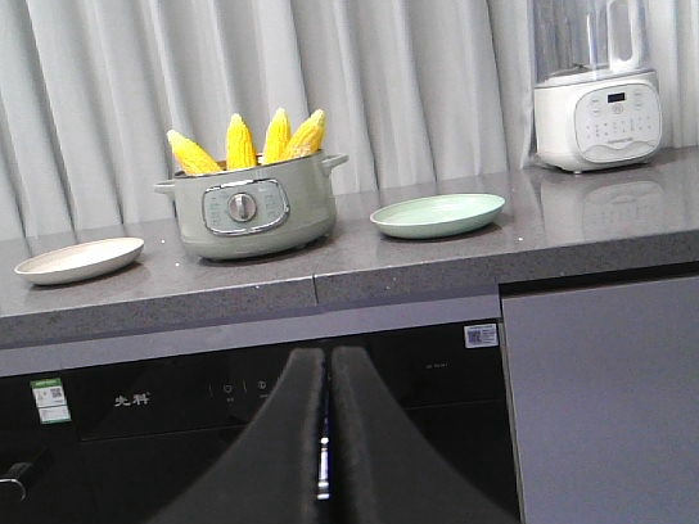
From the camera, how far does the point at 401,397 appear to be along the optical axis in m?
0.867

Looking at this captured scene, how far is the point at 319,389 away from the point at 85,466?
0.939 m

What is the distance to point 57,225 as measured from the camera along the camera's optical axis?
1.493 meters

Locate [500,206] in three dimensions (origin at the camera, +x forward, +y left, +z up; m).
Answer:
(0.901, -0.211, 0.078)

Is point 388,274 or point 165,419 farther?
point 165,419

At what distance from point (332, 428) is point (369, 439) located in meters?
0.022

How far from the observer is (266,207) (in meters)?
0.888

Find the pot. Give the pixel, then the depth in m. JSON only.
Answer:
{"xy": [249, 211], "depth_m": 0.880}

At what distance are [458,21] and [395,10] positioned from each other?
0.133 metres

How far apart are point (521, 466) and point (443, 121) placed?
773 mm

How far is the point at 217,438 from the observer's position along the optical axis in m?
0.897

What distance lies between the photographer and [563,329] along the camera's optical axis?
0.824 m

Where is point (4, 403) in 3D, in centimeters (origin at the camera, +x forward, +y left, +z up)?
(89.8, 48.3, -19.9)

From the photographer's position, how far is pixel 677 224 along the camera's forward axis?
0.804 metres

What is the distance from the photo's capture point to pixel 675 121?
52.88 inches

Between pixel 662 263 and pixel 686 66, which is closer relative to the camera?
pixel 662 263

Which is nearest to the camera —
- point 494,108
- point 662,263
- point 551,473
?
point 662,263

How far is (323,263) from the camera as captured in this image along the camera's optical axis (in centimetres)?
86.1
